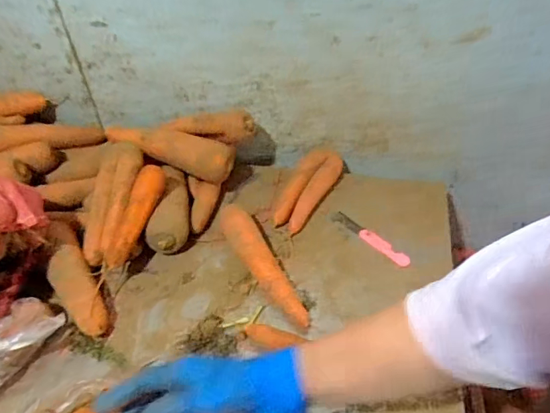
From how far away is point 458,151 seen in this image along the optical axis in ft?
2.630

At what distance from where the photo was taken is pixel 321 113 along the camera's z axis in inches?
31.30

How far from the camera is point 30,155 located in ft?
2.585

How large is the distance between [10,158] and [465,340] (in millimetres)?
740

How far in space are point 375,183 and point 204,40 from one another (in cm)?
37.0

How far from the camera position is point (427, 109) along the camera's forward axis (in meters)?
0.772

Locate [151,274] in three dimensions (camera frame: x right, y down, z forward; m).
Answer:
(-0.183, 0.101, 0.686)

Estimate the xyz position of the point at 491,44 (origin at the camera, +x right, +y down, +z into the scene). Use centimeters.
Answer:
(32.7, -24.3, 69.7)

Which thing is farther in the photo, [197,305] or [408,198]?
[408,198]

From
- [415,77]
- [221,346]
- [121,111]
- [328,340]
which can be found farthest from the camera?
[121,111]

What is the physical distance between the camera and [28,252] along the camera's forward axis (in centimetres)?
63.2

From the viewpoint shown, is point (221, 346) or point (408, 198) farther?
point (408, 198)

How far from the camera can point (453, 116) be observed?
77.4 centimetres

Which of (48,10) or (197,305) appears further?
(48,10)

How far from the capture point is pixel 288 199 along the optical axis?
751 millimetres

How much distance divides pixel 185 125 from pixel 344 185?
28.9cm

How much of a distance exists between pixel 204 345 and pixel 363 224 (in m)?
0.311

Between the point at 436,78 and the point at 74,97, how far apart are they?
0.629 meters

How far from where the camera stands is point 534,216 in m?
0.852

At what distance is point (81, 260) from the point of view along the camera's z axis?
665 mm

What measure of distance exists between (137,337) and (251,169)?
0.375 m

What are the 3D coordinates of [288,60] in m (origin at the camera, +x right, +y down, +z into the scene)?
(0.022, -0.231, 0.733)

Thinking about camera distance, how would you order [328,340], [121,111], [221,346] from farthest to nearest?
[121,111], [221,346], [328,340]
